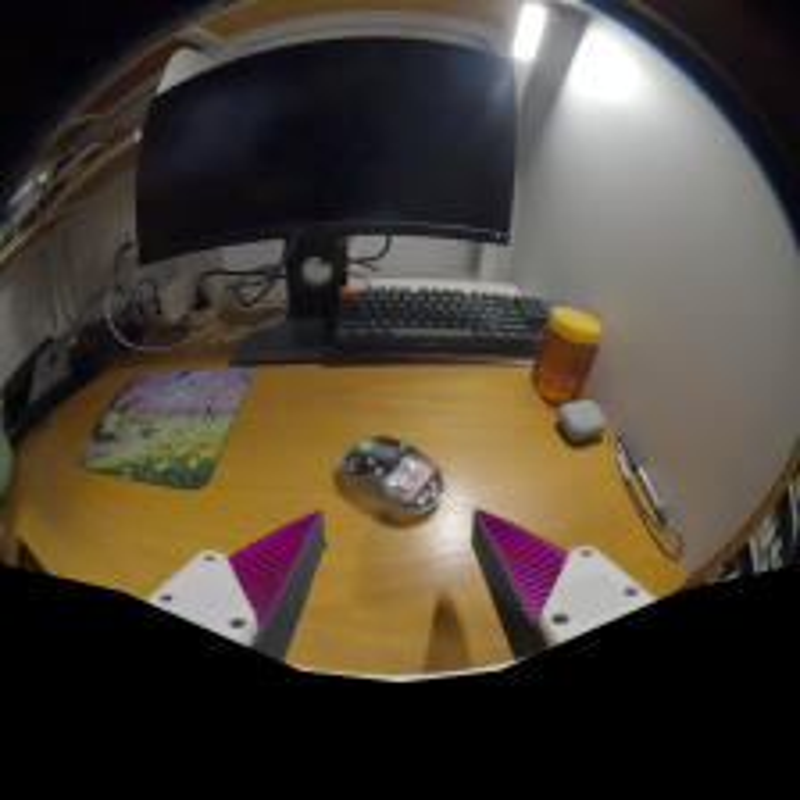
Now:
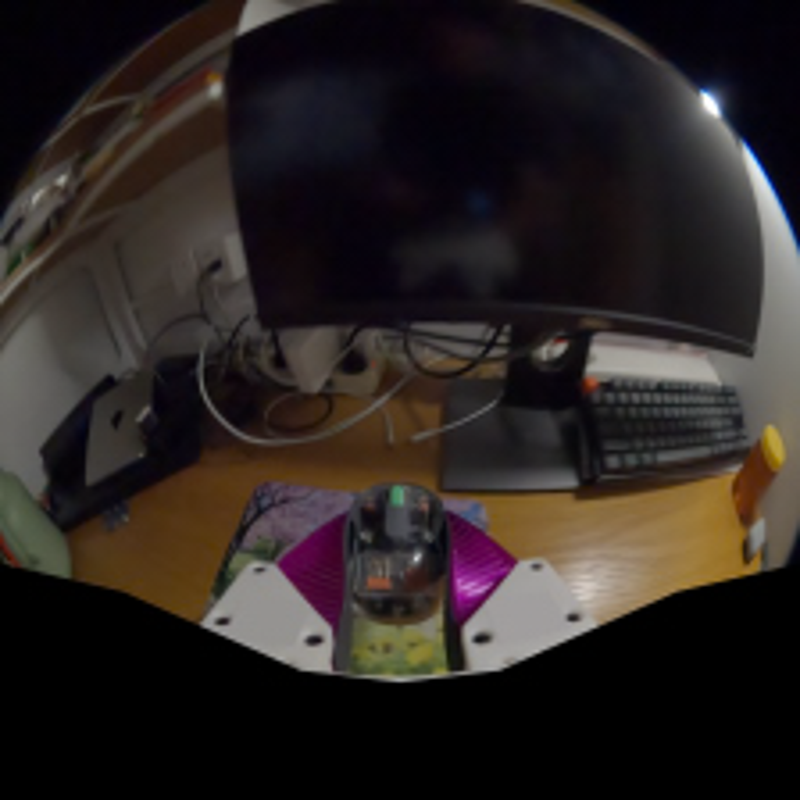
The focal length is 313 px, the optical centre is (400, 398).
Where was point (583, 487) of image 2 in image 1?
[328, 358]
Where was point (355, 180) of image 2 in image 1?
[184, 183]
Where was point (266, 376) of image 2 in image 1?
[148, 321]
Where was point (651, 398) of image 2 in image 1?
[401, 296]
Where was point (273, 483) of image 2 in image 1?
[138, 375]
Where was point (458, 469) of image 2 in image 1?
[243, 352]
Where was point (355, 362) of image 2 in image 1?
[203, 303]
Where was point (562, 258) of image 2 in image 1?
[274, 199]
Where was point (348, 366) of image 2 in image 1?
[198, 306]
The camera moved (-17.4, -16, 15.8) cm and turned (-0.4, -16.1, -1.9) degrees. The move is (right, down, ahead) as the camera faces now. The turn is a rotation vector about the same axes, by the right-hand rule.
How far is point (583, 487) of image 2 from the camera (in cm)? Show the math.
Same point in image 1: (328, 358)
Lens distortion: too large to triangulate
Estimated depth ≈ 29.7 cm
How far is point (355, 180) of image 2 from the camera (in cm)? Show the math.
Same point in image 1: (184, 183)
Lens distortion: too large to triangulate
Estimated depth ≈ 17.3 cm
